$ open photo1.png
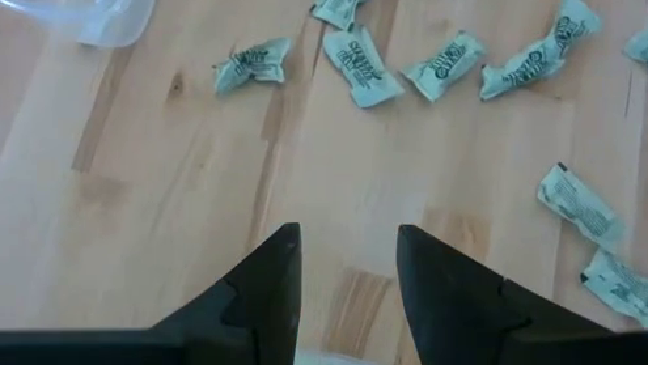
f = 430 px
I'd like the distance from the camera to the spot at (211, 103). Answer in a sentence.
I'd estimate 267 millimetres.
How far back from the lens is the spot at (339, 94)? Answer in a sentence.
It's 273 millimetres away.
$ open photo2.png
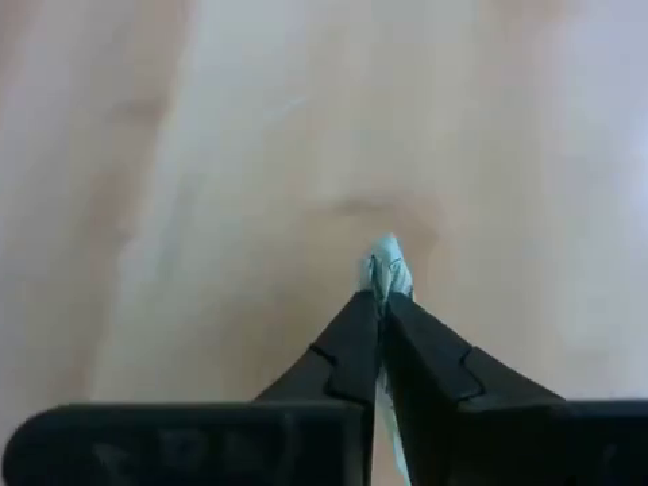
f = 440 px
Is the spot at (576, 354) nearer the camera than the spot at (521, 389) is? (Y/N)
N
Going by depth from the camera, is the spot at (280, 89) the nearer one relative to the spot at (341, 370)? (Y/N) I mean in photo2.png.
N
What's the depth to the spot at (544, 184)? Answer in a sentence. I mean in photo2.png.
The depth is 141 millimetres.
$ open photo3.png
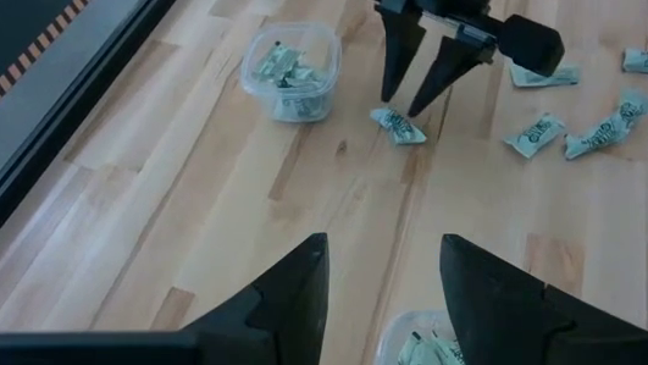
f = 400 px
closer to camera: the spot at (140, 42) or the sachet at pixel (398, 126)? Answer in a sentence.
The sachet at pixel (398, 126) is closer.
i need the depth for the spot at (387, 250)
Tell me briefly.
316 millimetres, roughly.
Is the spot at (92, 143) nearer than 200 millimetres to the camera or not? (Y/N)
N
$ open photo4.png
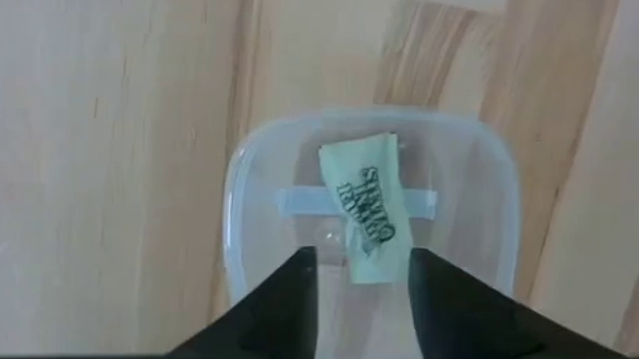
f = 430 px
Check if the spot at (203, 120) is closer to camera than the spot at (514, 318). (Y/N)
N
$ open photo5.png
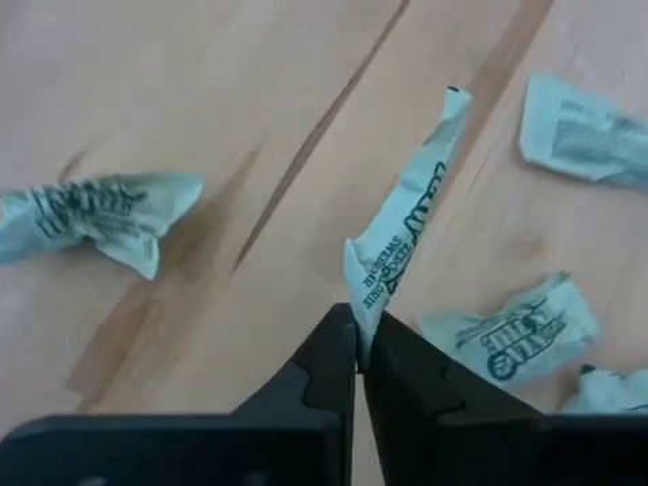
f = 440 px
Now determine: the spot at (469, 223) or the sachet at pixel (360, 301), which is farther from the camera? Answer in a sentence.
That's the spot at (469, 223).
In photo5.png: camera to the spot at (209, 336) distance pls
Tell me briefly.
Looks like 124 millimetres.
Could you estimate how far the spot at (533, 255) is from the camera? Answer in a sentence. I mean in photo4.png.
It's about 185 millimetres away.
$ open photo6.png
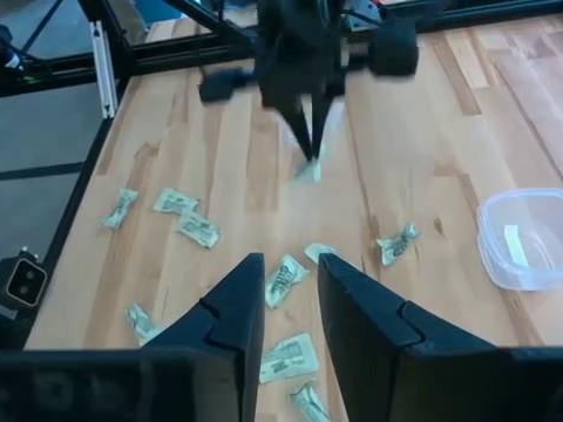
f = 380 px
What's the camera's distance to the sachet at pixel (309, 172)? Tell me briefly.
Somewhere near 480 millimetres.
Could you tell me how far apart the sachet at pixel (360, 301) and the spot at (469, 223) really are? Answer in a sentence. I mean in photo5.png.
It's about 62 millimetres.
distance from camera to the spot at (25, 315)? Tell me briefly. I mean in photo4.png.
Maybe 191 millimetres.
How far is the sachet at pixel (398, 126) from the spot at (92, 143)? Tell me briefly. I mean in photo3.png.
Just about 306 millimetres.
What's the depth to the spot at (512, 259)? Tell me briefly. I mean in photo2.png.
About 134 millimetres from the camera.
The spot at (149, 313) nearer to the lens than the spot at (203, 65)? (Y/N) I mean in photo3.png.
Y
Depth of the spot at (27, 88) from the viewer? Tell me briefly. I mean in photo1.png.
Roughly 261 millimetres from the viewpoint.
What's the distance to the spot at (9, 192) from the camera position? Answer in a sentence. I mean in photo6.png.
It's 1756 millimetres away.
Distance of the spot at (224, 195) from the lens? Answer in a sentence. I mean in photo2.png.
That's 126 millimetres.
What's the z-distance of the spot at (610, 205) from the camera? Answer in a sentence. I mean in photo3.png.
It's 305 millimetres away.
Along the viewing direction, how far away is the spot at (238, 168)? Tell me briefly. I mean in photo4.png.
177 millimetres or so.
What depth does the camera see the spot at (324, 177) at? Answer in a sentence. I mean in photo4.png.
It's about 173 millimetres away.
